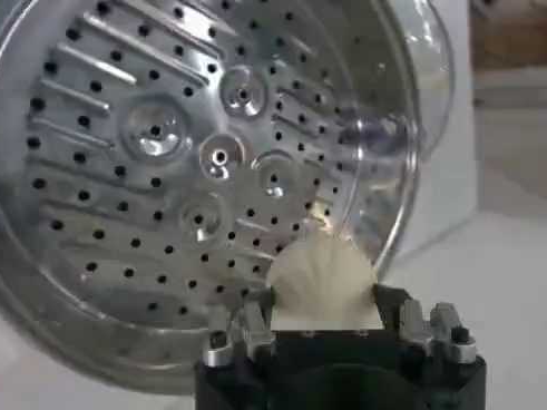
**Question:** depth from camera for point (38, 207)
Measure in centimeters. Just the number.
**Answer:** 23.5

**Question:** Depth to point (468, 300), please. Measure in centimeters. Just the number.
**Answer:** 48.0

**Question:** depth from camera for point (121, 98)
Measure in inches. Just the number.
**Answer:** 9.7

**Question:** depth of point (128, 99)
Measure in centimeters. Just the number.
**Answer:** 24.9

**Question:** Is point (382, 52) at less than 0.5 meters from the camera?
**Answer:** yes

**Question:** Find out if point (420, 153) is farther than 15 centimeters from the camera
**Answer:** yes

